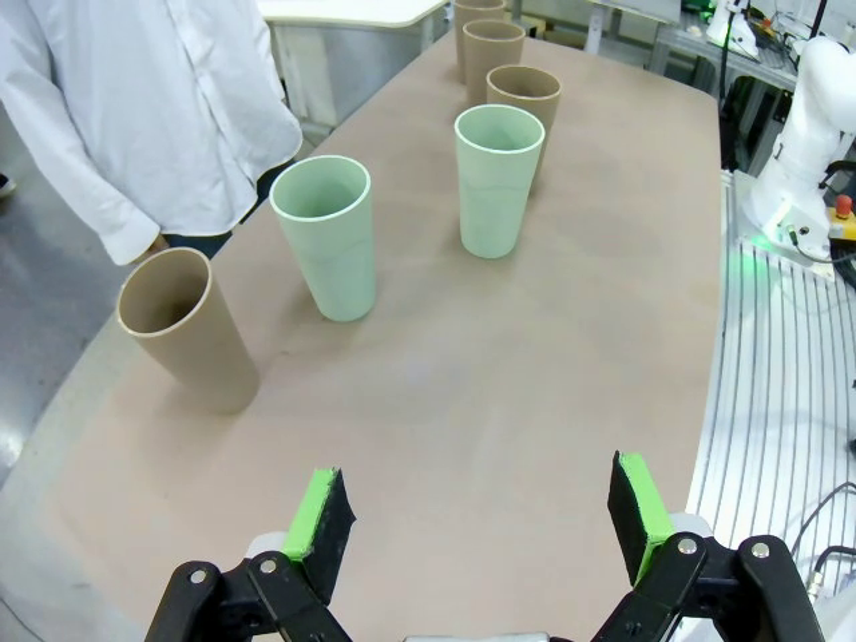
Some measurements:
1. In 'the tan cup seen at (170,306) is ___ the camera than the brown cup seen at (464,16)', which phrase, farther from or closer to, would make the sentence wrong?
farther from
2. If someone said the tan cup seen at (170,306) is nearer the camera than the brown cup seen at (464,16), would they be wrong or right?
right
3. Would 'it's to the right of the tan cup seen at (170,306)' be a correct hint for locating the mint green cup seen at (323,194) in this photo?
yes
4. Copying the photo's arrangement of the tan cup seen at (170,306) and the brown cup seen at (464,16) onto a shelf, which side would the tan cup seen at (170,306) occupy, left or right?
left
